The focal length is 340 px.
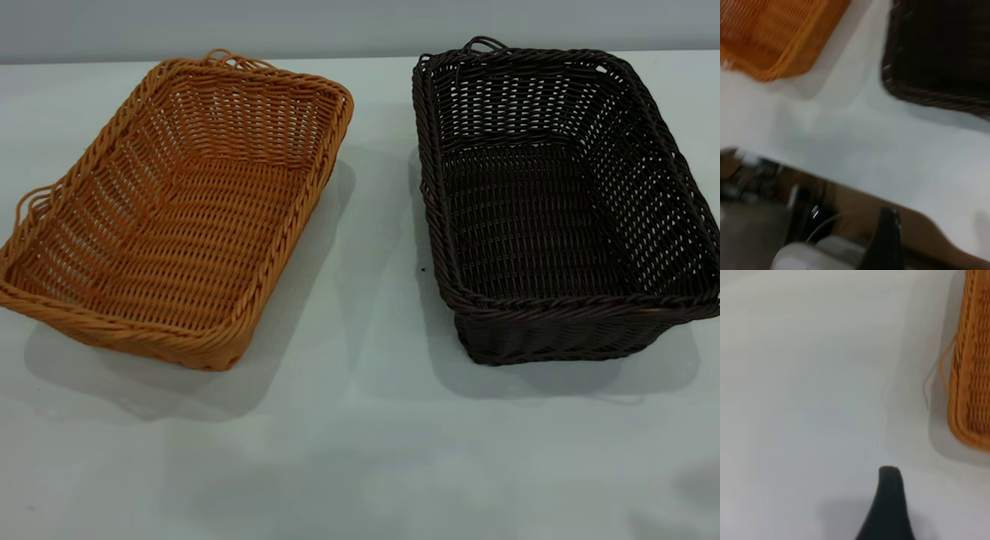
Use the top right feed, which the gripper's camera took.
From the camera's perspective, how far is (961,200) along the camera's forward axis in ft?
1.327

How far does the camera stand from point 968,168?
40.7cm

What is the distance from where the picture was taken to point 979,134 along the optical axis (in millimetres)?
409

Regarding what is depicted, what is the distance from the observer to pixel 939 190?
1.366 ft

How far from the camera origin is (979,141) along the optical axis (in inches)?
16.07

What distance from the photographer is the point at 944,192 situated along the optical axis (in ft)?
1.357

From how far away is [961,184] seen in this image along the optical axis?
0.407 m

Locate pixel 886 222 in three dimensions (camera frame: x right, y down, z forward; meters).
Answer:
(0.010, 0.028, 0.109)

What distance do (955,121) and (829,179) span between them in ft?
0.611

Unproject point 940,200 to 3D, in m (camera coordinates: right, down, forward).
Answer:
(0.104, 0.079, 0.414)

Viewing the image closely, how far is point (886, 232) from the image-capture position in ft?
0.335

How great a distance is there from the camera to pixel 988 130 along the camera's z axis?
0.407 metres

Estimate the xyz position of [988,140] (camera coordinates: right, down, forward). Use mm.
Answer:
(157, 6, 404)
